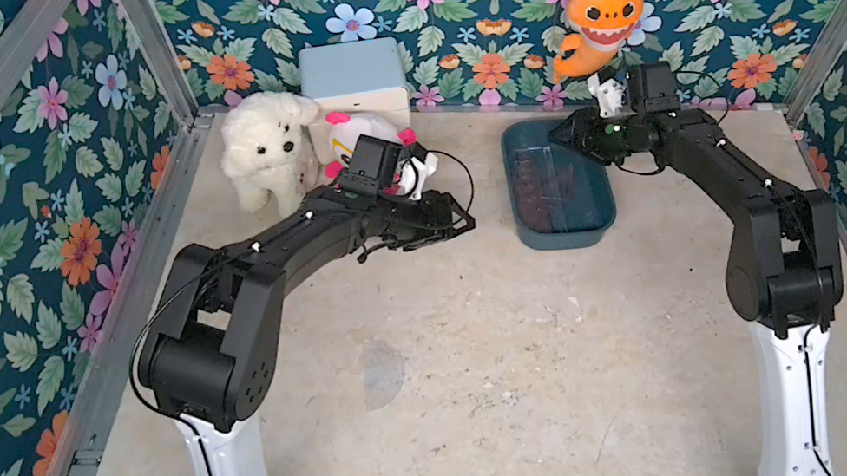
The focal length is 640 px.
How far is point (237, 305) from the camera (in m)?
0.511
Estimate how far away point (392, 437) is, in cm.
85.8
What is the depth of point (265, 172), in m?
0.997
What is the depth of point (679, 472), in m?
0.822
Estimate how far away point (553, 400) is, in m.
0.879
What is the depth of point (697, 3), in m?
1.095
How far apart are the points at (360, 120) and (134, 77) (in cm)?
43.6
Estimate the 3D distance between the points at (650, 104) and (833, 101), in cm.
50.5
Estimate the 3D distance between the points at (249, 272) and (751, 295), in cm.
48.1
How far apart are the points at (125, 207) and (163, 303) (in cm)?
64.2
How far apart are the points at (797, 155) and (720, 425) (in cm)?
56.0
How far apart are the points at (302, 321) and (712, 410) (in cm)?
59.7
